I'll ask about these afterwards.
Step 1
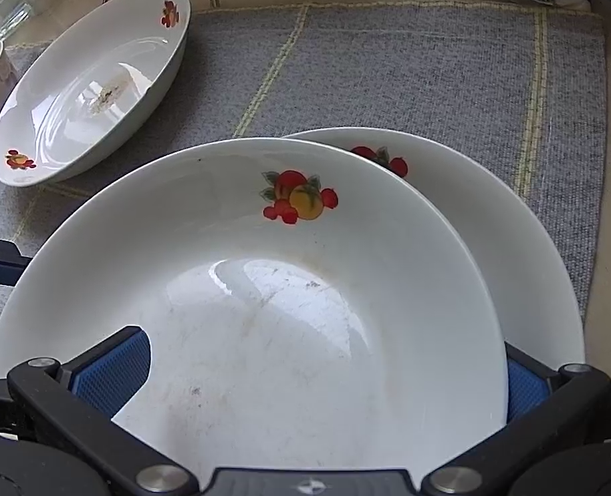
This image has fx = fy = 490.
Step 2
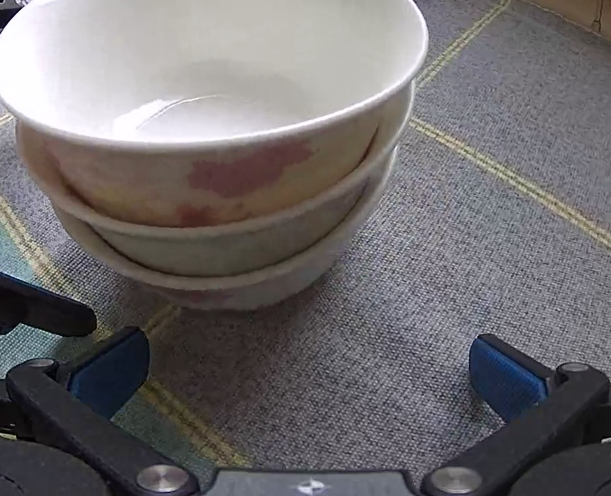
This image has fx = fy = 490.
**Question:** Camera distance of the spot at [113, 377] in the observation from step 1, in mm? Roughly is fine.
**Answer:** 103

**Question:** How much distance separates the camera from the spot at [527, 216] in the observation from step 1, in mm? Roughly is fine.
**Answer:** 137

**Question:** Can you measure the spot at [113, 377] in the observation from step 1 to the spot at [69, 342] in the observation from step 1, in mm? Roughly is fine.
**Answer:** 67

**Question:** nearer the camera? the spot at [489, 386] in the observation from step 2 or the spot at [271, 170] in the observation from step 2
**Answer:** spot at [271, 170] in the observation from step 2

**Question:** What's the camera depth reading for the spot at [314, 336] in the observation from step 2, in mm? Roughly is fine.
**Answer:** 161

